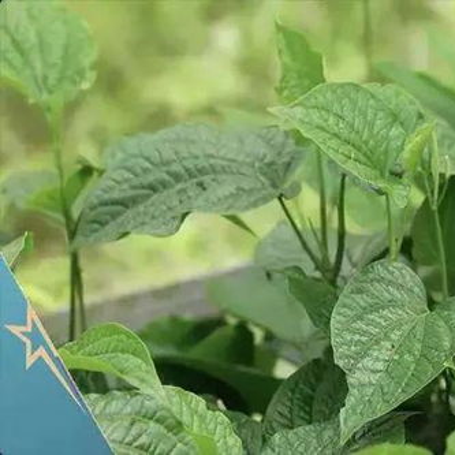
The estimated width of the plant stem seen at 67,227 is 0.004 m.
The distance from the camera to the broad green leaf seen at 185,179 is 1.084 m.
